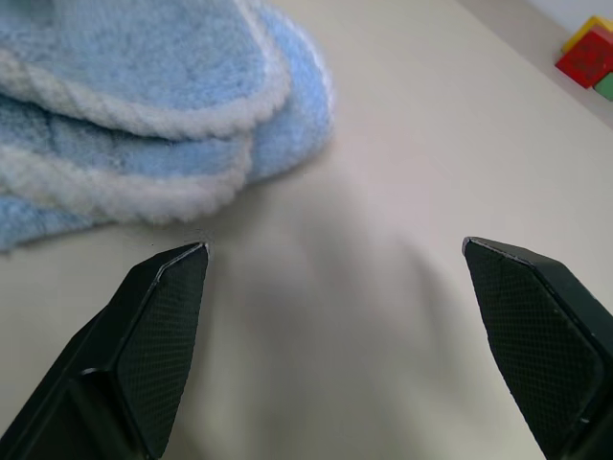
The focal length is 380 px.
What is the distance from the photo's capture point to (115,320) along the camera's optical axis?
0.06 metres

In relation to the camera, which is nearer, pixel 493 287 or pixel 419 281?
pixel 493 287

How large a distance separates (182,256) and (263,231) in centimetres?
4.4

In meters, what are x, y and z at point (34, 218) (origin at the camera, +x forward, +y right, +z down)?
(0.091, -0.065, -0.003)

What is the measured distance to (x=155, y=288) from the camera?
0.07 m

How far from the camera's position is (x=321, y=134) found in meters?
0.15

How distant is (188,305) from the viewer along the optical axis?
0.276 feet

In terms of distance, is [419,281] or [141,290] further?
[419,281]

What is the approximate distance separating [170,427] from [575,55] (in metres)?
0.45

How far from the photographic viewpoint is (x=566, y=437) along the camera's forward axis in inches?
2.50

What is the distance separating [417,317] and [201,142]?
8.9 centimetres

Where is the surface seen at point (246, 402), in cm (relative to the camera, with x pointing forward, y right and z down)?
(9.9, -1.4, 4.5)

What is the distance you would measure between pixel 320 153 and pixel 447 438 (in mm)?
108

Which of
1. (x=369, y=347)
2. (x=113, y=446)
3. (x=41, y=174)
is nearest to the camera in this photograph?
(x=113, y=446)

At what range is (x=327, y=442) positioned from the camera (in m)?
0.10

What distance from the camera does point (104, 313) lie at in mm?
65

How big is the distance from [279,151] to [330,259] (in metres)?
0.04

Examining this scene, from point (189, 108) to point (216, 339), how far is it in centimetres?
6.3

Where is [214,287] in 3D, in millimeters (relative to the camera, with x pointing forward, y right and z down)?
(109, -25, 16)

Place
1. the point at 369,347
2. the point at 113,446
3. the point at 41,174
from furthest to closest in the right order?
the point at 369,347, the point at 41,174, the point at 113,446

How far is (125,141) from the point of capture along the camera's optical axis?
95mm

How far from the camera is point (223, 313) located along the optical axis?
0.352 feet

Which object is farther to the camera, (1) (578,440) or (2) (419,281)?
(2) (419,281)
